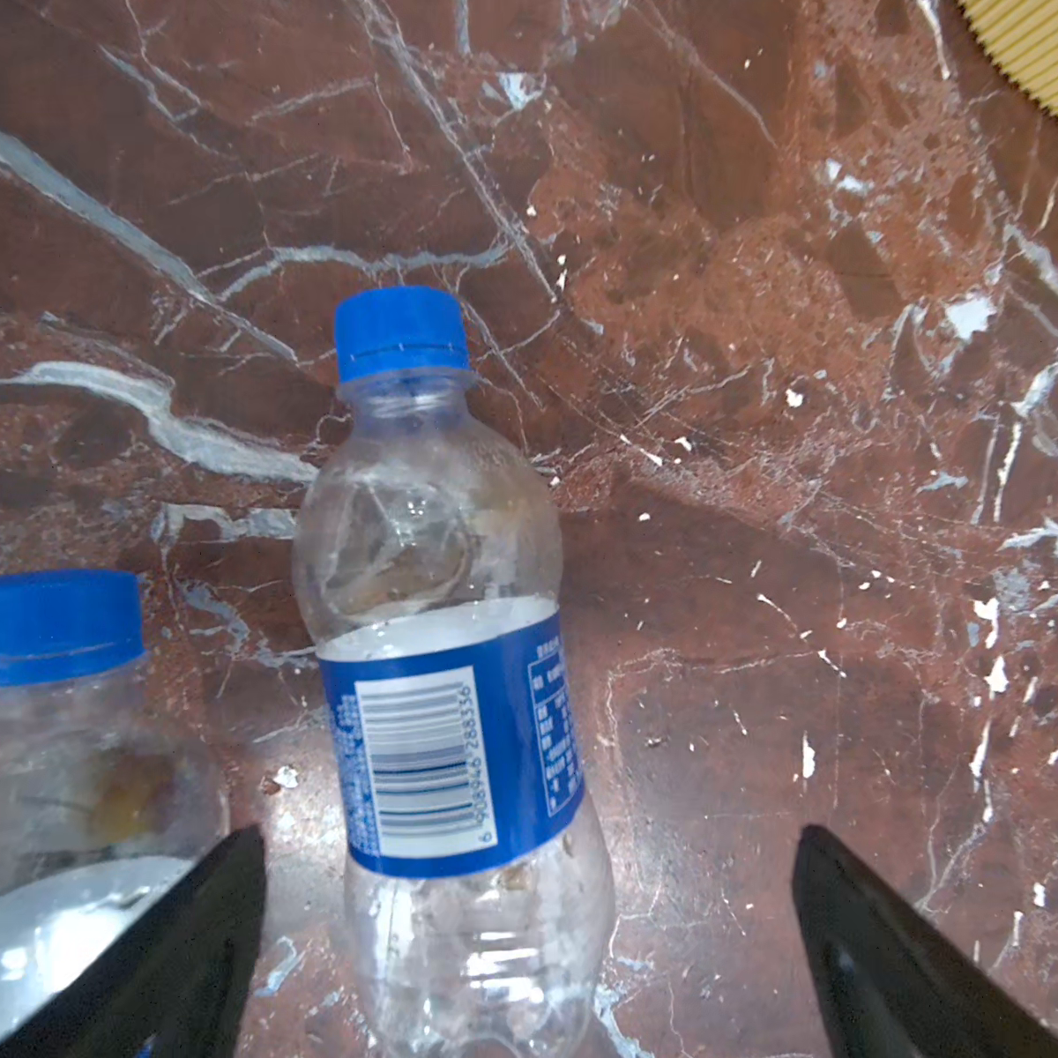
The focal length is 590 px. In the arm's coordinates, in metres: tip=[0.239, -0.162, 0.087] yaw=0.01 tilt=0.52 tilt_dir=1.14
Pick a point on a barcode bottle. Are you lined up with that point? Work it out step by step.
Barcode bottle: at (444, 733)
Where the gripper would land: (493, 805)
Offset right in the image ≈ -0.009 m
Offset up in the image ≈ 0.014 m
Image right, in the arm's axes = (cos(yaw), sin(yaw)) = (cos(0.01), sin(0.01)) = (1.000, 0.010)
Image up, in the arm's axes = (-sin(yaw), cos(yaw)) = (-0.010, 1.000)
Move = offset right × image right + offset up × image up = -0.009 × (1.000, 0.010) + 0.014 × (-0.010, 1.000) = (-0.009, 0.014) m
Goal = tip + move = (0.239, -0.162) + (-0.009, 0.014) = (0.230, -0.148) m
Distance to move = √((-0.009)² + 0.014²) = 0.017 m
Lined up (within 0.02 m)? 0.017 < 0.02, so yes
